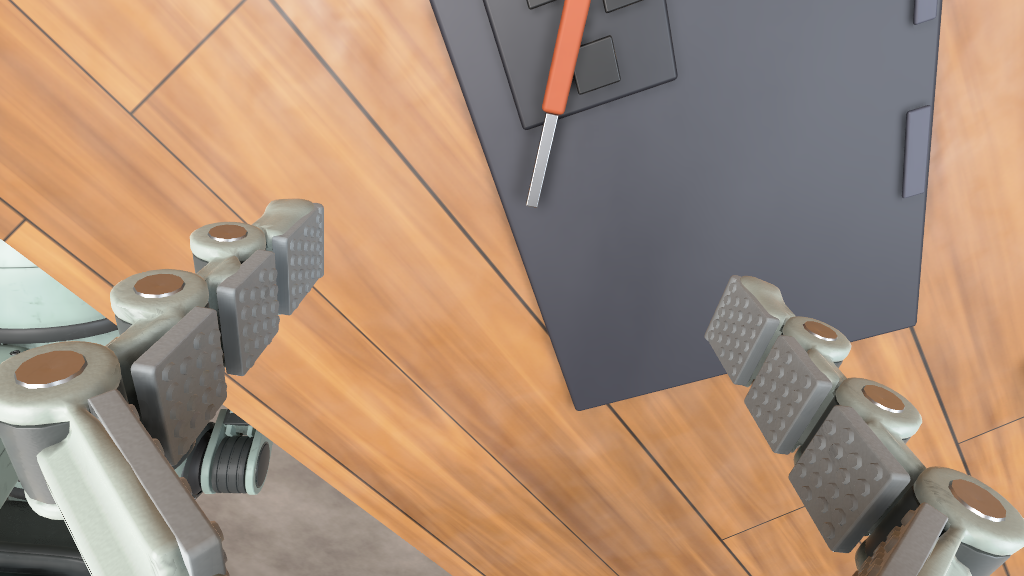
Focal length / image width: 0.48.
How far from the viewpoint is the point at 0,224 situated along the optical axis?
35.7 cm

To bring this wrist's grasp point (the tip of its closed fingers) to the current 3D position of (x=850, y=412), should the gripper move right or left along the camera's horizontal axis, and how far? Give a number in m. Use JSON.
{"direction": "right", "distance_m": 0.062}

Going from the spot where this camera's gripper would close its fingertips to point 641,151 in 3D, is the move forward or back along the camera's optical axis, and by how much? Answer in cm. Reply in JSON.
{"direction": "forward", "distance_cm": 18.2}

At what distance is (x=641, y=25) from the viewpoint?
0.291 metres

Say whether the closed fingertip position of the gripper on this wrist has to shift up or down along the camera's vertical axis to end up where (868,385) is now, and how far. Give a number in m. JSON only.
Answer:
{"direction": "down", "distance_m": 0.025}

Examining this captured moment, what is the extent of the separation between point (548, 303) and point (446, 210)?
0.338 ft

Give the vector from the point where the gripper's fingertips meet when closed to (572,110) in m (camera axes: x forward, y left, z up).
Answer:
(0.163, -0.033, 0.104)

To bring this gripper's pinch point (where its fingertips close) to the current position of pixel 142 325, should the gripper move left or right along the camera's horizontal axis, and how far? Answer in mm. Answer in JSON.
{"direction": "left", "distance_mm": 67}

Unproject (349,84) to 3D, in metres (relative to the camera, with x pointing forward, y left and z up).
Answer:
(0.316, 0.100, 0.126)

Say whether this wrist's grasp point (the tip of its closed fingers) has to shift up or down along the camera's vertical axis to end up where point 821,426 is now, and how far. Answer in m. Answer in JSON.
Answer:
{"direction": "down", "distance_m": 0.033}

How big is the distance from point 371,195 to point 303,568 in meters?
1.920

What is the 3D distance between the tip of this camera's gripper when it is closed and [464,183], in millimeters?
212

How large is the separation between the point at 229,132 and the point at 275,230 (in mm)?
259

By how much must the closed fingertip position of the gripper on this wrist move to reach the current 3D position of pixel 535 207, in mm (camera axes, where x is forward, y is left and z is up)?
(185, -11, 48)

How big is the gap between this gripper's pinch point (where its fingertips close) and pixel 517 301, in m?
0.246

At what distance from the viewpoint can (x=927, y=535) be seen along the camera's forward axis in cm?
7.6

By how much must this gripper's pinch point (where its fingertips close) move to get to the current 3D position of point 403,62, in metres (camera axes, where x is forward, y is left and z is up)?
(0.160, 0.070, 0.132)

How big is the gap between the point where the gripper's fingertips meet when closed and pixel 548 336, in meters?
0.267

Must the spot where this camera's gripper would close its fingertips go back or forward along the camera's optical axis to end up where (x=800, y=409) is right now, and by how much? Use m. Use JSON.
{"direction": "back", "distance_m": 0.038}

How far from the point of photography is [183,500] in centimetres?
6.0
